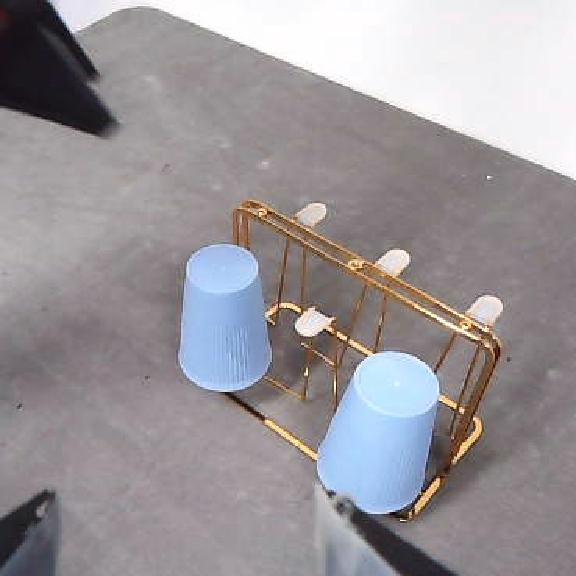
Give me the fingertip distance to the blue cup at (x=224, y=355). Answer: 43.2 centimetres
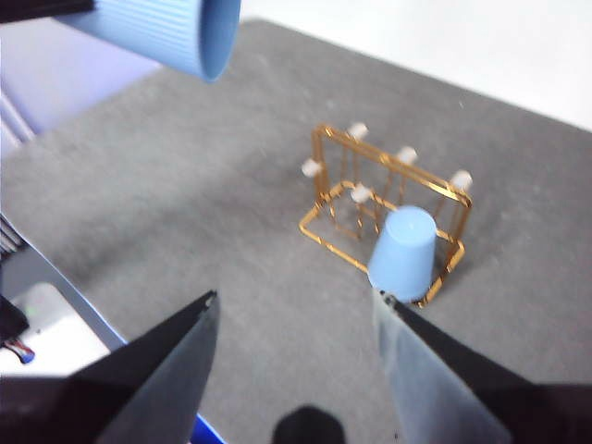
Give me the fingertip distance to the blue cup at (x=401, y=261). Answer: 36.5 centimetres
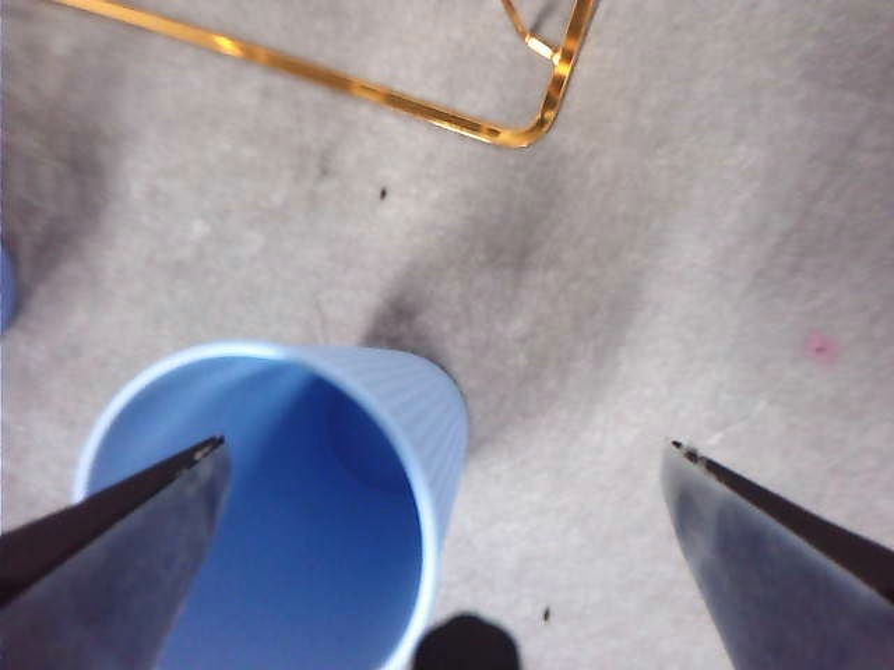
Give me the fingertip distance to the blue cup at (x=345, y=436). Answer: 11.2 centimetres
